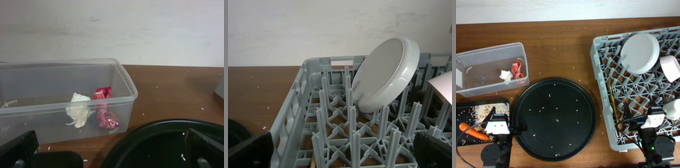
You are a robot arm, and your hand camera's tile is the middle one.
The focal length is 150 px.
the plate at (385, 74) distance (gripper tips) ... 21 cm.
